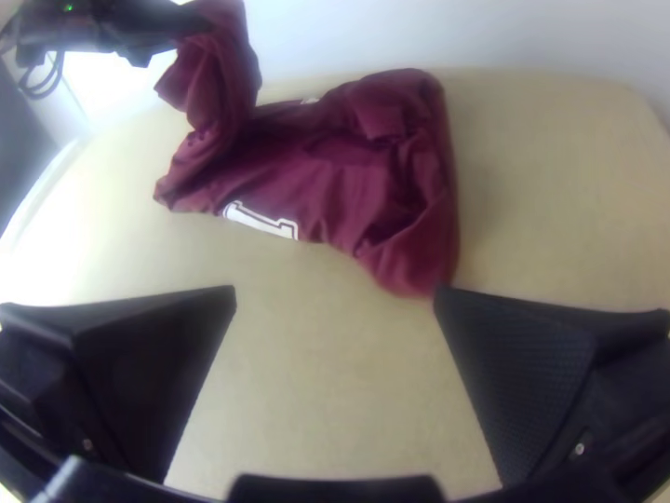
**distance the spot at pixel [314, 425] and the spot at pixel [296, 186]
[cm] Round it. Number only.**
20

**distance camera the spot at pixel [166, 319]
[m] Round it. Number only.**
0.07

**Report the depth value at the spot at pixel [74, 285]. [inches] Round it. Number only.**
13

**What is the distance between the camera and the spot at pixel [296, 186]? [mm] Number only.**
285

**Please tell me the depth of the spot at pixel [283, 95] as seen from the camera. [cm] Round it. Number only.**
44

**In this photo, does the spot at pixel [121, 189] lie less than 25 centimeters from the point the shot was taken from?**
No

